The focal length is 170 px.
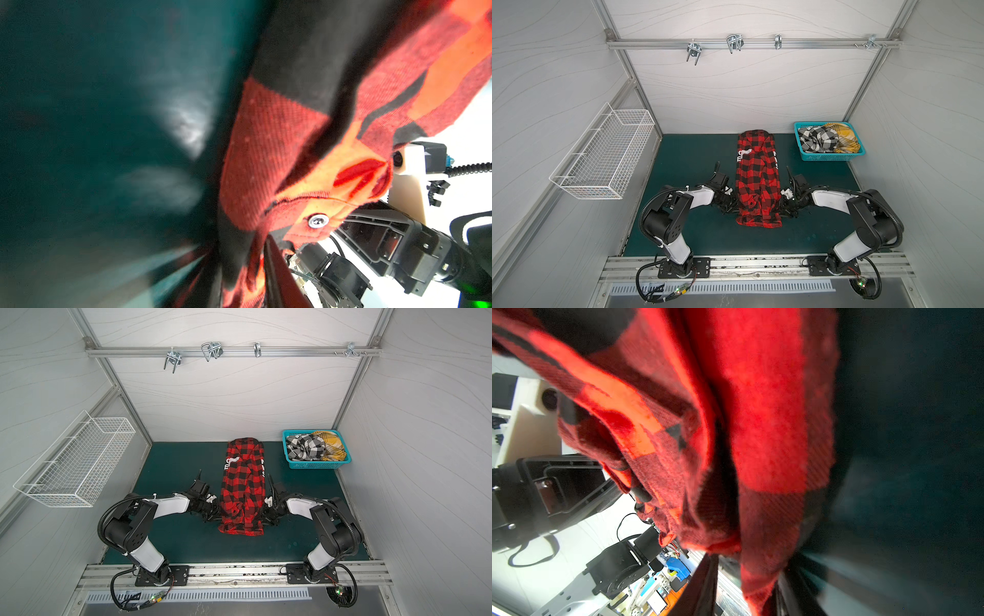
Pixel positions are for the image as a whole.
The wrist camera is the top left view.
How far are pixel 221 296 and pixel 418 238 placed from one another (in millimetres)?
242

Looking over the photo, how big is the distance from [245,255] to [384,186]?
91 millimetres

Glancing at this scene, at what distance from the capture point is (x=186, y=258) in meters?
0.074

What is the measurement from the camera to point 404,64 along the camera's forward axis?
0.053 m

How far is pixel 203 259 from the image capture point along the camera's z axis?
8.2 cm

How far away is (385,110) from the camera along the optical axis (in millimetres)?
70

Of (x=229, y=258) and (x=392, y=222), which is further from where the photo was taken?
(x=392, y=222)

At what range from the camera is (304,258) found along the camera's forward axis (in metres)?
0.425

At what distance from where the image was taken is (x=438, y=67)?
0.218 ft

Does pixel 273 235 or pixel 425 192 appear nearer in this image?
pixel 273 235

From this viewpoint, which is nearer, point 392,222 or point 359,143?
point 359,143

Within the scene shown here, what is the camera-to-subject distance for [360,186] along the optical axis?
92mm

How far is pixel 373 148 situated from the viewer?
0.272 ft

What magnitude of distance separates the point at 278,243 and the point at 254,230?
0.035m

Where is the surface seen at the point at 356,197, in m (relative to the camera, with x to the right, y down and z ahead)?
(0.062, 0.025, 0.095)

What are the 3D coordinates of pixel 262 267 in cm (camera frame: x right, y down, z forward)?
(0.9, 5.3, 8.3)

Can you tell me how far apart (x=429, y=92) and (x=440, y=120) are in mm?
32
